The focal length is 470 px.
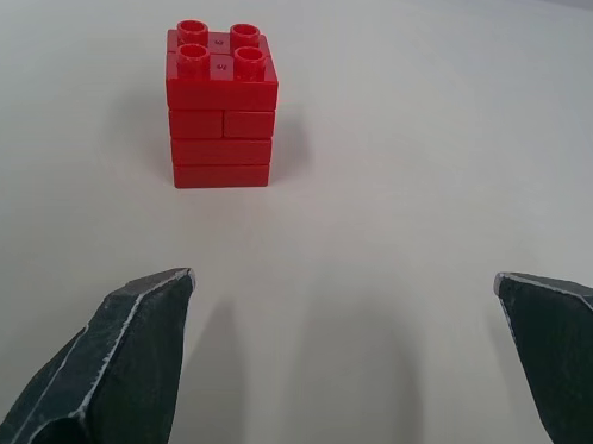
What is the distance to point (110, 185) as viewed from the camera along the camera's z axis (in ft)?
0.49

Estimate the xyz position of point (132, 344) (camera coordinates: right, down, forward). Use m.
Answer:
(-0.024, 0.018, 0.068)

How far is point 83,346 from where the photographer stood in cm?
6.5

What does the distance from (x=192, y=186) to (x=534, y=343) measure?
0.360 ft

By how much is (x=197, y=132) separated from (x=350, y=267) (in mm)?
62

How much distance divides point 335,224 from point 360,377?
52mm

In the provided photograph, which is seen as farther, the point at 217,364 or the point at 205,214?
the point at 205,214

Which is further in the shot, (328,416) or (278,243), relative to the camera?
(278,243)

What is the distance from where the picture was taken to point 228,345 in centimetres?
11.5

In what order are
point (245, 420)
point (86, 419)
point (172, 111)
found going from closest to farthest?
1. point (86, 419)
2. point (245, 420)
3. point (172, 111)

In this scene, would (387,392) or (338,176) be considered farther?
(338,176)

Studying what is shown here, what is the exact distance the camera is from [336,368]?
11.4 cm

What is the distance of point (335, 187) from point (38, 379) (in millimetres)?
115

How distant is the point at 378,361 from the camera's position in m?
0.12

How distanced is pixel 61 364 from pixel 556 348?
7.8cm

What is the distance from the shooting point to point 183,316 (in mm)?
96

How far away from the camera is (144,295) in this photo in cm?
7.8

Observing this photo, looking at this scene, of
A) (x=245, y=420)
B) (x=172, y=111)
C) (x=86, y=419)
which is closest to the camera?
(x=86, y=419)

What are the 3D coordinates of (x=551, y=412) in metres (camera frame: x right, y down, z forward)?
(0.044, 0.033, 0.079)

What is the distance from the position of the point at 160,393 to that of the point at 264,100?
0.09m

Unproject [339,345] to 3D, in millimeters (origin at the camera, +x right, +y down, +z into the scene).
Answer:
(11, 32, 119)

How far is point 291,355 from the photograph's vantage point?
4.55 inches

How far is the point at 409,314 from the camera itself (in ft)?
0.42
